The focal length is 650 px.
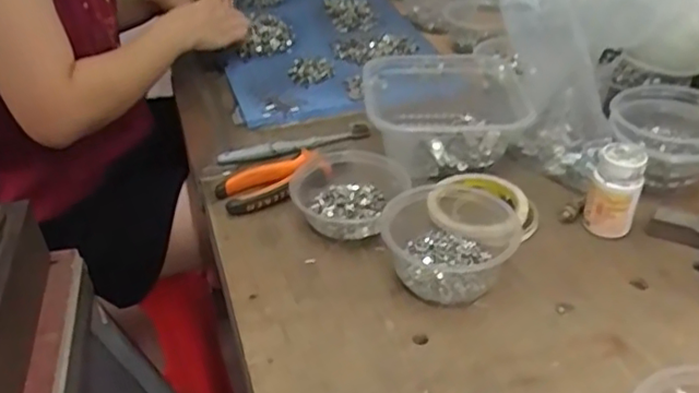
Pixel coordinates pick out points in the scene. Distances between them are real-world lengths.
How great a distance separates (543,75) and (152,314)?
844 millimetres

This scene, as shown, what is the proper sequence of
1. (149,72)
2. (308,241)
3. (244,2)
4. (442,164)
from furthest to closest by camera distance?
(244,2) > (149,72) > (442,164) > (308,241)

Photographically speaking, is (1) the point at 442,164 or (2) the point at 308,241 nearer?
(2) the point at 308,241

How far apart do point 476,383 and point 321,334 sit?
0.427 feet

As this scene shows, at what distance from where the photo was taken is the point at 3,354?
637mm

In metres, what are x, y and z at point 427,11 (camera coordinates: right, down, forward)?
(0.123, -0.292, 1.024)

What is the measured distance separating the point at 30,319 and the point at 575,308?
511 millimetres

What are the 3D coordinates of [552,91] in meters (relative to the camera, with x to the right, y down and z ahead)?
(0.214, -0.111, 0.687)

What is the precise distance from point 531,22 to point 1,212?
536mm

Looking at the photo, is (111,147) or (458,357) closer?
(458,357)

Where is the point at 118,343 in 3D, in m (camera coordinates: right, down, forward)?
(-0.267, 0.170, 0.750)

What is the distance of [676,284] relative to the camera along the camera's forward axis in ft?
1.865

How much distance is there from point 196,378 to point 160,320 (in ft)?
0.508

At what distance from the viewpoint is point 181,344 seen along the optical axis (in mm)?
1251

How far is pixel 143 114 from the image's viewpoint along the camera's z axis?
33.70 inches

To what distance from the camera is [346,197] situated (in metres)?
0.647

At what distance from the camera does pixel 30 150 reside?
2.768 ft

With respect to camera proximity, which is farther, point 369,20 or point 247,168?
point 369,20

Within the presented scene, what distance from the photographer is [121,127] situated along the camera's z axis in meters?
0.861

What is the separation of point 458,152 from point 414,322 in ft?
0.721

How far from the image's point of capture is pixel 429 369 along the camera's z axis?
497 millimetres

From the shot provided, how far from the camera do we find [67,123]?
3.260 feet

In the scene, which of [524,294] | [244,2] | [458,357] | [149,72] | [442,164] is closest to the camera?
[458,357]
